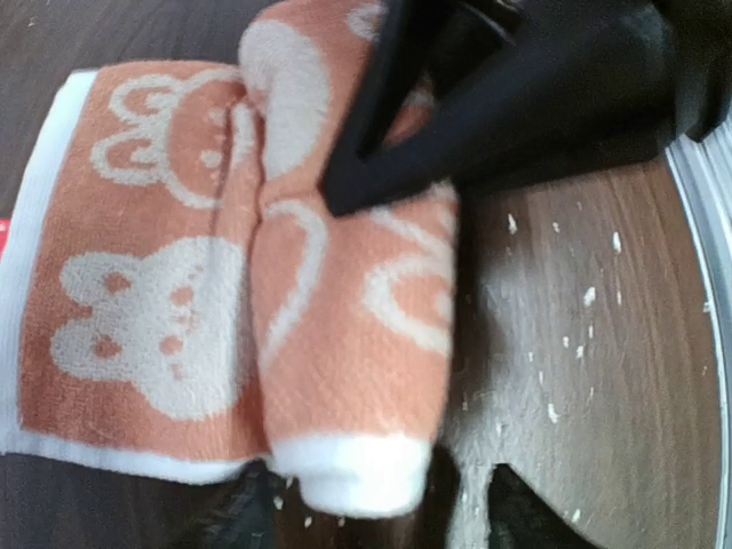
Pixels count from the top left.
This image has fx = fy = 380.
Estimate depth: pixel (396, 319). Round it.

7cm

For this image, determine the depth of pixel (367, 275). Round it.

7cm

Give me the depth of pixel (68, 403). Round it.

8cm

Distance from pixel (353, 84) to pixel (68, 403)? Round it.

11cm

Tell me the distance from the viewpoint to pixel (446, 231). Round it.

8cm

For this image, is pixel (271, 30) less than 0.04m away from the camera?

Nope

